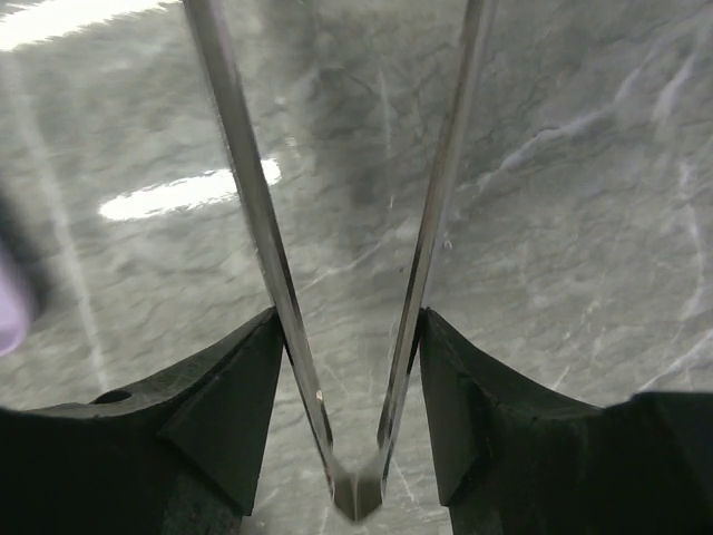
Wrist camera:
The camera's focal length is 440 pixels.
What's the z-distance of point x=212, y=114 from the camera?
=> 5.8 inches
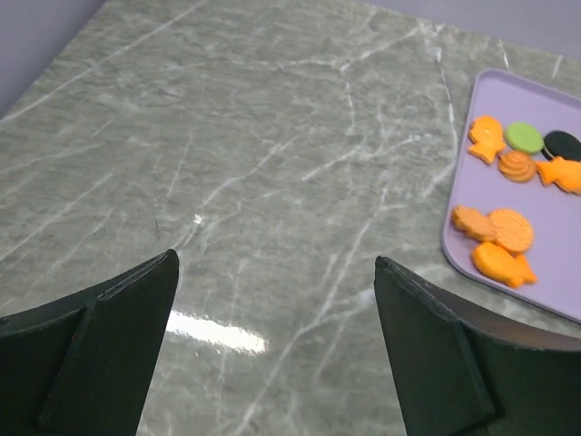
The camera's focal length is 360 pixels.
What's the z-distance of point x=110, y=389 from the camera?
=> 3.7 inches
